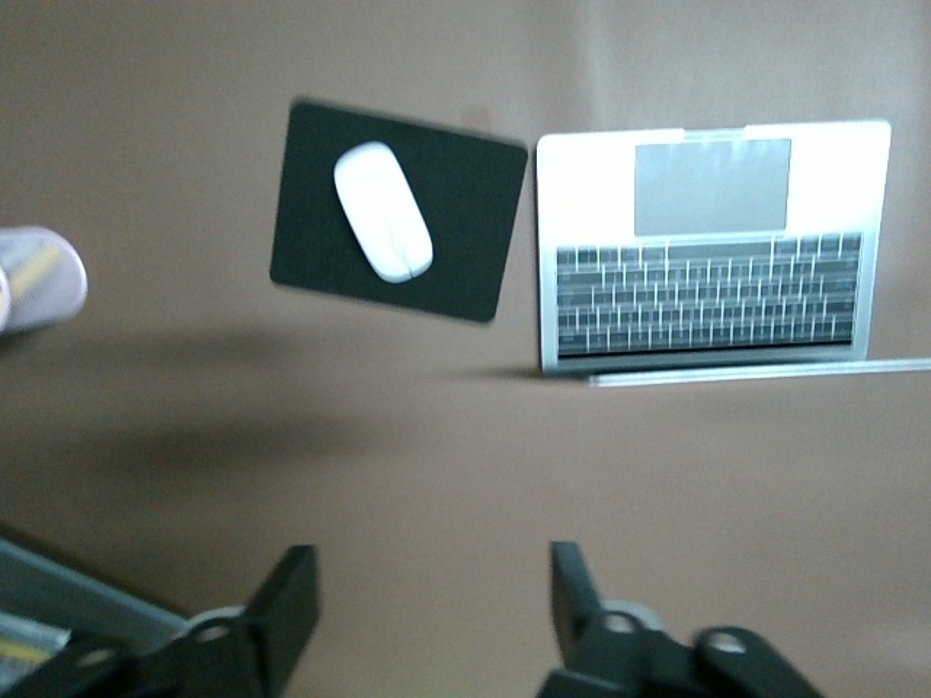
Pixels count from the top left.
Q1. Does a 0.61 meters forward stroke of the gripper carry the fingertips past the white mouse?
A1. yes

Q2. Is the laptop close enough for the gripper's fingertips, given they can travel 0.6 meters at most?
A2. yes

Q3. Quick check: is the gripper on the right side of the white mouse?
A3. yes

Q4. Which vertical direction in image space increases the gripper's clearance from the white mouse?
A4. down

